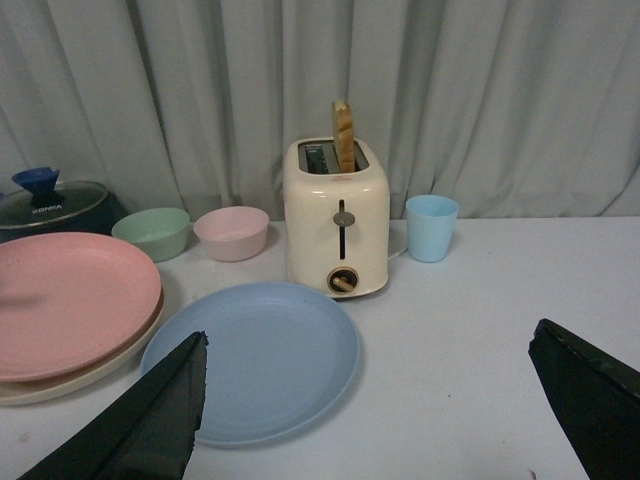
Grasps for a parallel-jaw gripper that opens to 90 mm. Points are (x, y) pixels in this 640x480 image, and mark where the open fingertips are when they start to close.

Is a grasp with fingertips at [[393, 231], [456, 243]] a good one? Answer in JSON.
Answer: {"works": false, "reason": "slips"}

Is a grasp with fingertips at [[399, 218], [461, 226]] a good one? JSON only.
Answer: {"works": true}

